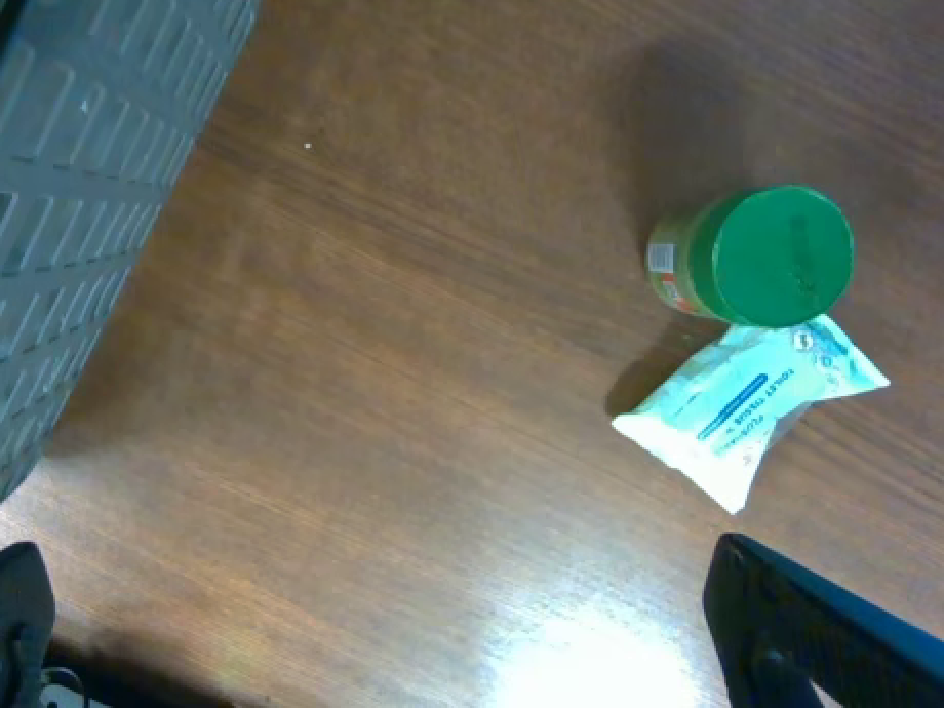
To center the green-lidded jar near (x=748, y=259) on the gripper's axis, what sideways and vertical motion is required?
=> 167 millimeters to the right, 28 millimeters down.
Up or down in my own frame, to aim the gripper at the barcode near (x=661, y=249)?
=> Down.
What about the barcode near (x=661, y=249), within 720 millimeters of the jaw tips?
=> Yep.
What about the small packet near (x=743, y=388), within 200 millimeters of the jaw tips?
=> Nope.
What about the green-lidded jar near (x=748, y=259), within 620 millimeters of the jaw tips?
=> Yep.
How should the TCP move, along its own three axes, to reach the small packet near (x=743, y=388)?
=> 193 millimeters to the right, 108 millimeters down, 239 millimeters forward.
